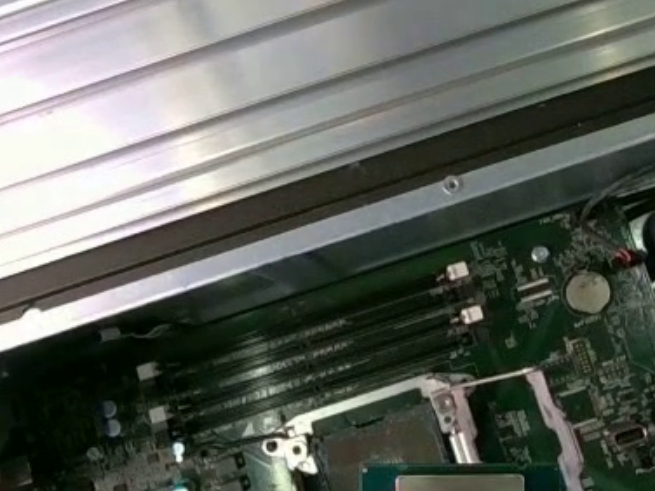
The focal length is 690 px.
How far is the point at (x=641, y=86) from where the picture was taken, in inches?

About 6.7 inches

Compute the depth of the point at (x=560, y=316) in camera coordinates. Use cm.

About 30.8 centimeters

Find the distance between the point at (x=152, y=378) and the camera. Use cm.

About 32.2 centimeters

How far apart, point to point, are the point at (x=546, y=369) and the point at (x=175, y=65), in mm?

About 252 millimeters

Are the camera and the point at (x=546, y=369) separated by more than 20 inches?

No

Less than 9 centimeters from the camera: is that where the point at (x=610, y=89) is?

No

